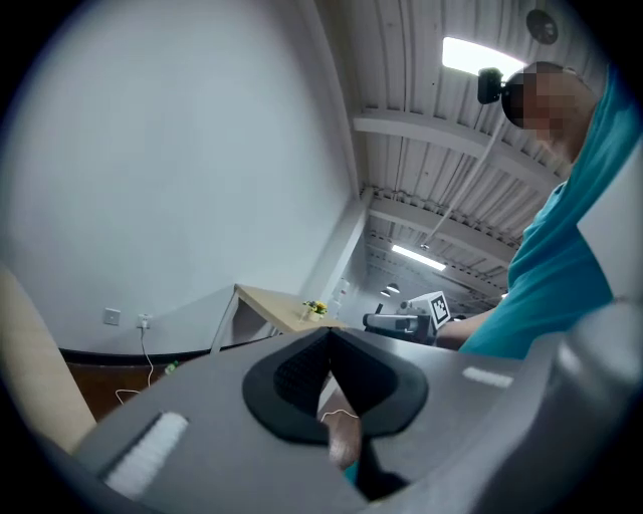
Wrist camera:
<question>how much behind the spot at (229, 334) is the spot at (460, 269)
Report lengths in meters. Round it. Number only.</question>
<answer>1.8</answer>
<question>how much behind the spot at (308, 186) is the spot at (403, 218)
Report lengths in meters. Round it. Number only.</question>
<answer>0.9</answer>
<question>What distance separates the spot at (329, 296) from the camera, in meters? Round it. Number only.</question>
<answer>2.3</answer>
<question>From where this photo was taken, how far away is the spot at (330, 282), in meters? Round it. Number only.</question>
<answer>2.1</answer>
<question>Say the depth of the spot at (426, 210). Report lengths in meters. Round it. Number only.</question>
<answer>2.2</answer>
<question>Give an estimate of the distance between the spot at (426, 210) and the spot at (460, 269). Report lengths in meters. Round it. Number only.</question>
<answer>2.0</answer>
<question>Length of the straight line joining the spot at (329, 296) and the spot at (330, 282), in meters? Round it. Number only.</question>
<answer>0.3</answer>
